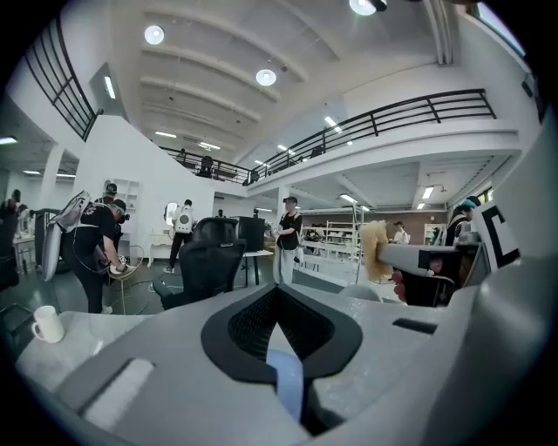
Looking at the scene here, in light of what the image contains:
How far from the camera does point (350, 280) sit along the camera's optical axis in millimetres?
2623

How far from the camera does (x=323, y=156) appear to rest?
2.733 metres

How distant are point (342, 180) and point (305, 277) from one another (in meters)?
2.705

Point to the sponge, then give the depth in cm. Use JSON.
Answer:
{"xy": [377, 249], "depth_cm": 15.1}

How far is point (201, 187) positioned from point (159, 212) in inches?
48.07

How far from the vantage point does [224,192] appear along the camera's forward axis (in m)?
4.934

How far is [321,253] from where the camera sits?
367.5cm

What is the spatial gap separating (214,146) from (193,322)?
6.555 m

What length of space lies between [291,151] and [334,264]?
11.847ft

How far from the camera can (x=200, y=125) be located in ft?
13.994

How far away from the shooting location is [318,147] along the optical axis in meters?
3.165

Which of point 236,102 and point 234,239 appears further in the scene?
point 236,102

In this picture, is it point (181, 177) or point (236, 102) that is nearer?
point (181, 177)

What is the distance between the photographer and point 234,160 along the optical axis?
5.909 meters

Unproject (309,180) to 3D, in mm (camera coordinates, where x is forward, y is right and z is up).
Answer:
(3385, 850, 1028)

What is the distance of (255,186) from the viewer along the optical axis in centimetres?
500.7

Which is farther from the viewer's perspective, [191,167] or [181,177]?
[191,167]

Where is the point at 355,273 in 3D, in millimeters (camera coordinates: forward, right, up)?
(2565, 1750, -1241)
